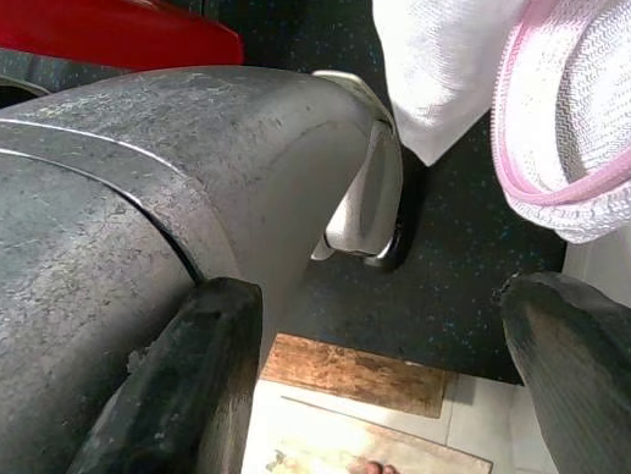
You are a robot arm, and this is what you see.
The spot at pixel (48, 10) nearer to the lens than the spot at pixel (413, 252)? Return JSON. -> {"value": true}
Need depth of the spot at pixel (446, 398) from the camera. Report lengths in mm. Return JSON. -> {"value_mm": 776}
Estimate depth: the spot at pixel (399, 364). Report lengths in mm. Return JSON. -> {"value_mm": 731}
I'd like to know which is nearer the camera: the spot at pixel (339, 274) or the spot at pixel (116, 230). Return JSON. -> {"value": "spot at pixel (116, 230)"}
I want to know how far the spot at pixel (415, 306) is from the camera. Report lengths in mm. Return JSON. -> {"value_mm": 660}
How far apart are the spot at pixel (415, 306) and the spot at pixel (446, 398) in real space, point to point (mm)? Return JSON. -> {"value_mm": 212}
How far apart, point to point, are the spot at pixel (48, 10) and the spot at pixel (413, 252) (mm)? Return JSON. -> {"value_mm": 475}
